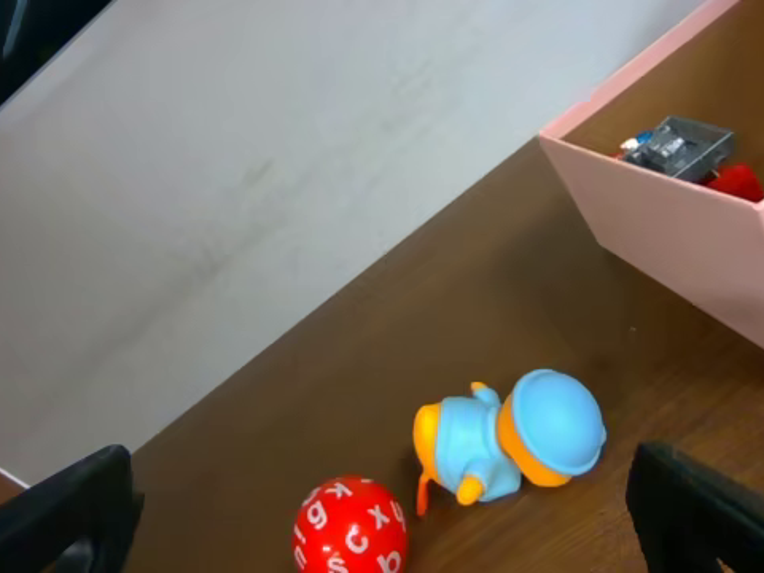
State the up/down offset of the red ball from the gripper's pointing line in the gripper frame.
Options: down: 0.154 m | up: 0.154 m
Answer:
down: 0.154 m
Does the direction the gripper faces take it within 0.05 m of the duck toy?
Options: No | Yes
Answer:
No
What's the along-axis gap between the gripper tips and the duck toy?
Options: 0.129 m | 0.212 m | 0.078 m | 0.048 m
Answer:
0.129 m
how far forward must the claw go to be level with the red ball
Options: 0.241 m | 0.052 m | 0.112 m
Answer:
0.112 m
